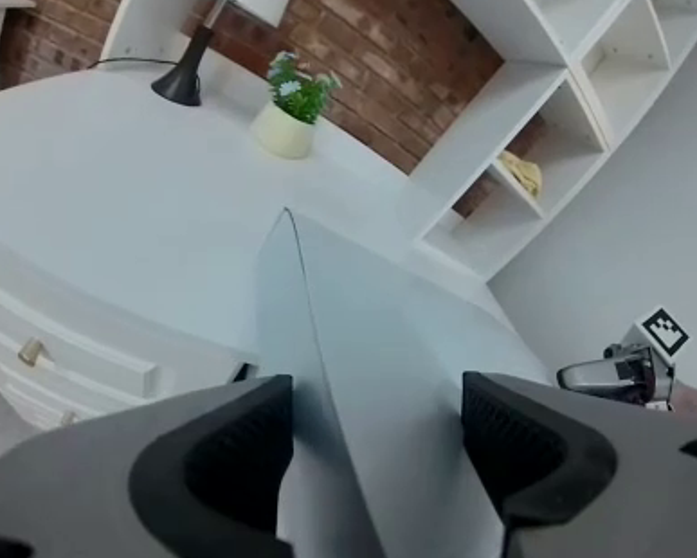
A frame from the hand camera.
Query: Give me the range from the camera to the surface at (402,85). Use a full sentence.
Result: The scene depth at the surface at (402,85) is 611 mm.
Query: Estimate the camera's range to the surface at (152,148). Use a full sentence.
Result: The surface at (152,148) lies at roughly 282 mm from the camera.
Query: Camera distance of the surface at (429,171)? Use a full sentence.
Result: The camera sees the surface at (429,171) at a depth of 639 mm.
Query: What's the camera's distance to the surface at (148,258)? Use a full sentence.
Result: In camera coordinates, the surface at (148,258) has a depth of 205 mm.
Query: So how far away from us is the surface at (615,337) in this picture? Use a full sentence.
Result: The surface at (615,337) appears at a camera distance of 616 mm.
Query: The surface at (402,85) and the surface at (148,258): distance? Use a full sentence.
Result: The surface at (402,85) and the surface at (148,258) sit about 716 mm from each other.
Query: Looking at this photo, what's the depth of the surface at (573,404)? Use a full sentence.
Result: Relative to the camera, the surface at (573,404) sits at a depth of 53 mm.
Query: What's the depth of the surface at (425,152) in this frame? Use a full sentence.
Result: Measured from the camera, the surface at (425,152) is 753 mm away.
